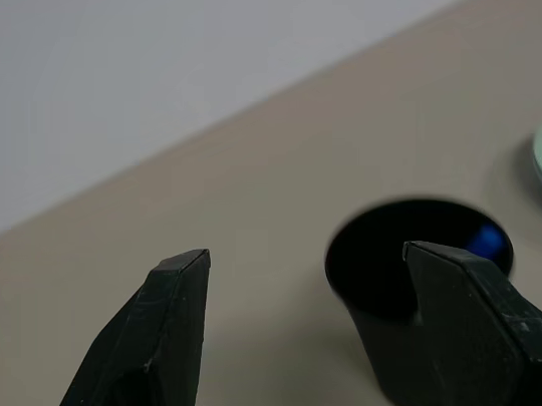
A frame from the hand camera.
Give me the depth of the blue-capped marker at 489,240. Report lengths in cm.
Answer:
20.2
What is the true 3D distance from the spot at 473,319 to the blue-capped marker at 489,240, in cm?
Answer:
14.9
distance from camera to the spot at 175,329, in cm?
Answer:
6.9
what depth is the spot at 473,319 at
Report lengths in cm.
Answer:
7.2
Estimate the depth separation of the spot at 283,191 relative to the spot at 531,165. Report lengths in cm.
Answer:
7.6
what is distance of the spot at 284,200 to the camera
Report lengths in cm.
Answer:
42.6
